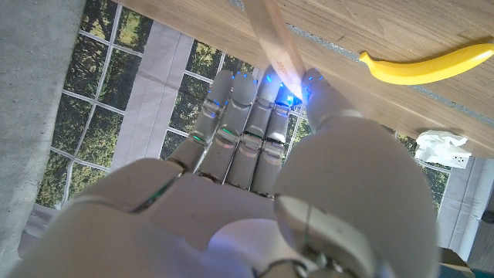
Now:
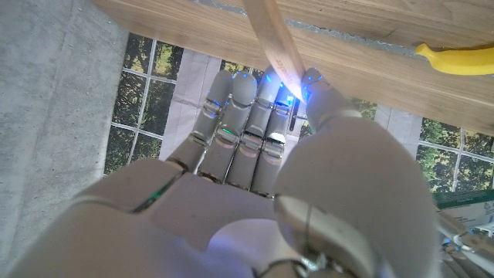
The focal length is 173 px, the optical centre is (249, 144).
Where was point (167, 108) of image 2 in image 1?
[132, 82]
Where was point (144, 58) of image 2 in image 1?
[107, 23]
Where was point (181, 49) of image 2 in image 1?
[150, 21]
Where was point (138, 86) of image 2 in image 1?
[98, 53]
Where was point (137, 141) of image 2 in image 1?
[94, 114]
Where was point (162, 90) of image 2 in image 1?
[126, 62]
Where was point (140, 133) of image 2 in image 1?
[98, 105]
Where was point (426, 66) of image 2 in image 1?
[368, 73]
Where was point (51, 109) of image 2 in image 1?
out of view
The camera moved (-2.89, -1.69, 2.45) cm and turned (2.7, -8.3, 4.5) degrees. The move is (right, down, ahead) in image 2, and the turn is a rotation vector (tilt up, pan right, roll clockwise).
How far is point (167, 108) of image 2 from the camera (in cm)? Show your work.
In image 1: (132, 82)
Lens distortion: small
With the camera's turn undone = (132, 82) rotated by (-2.7, 8.3, -4.5) degrees = (163, 103)
Shift in y = 103 - 108 = -5 px, too small to triangulate
Depth by eye ~ 64.4 cm
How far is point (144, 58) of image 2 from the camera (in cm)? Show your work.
In image 1: (107, 23)
Lens distortion: small, but non-square pixels can throw off triangulation
Depth by eye ~ 65.4 cm
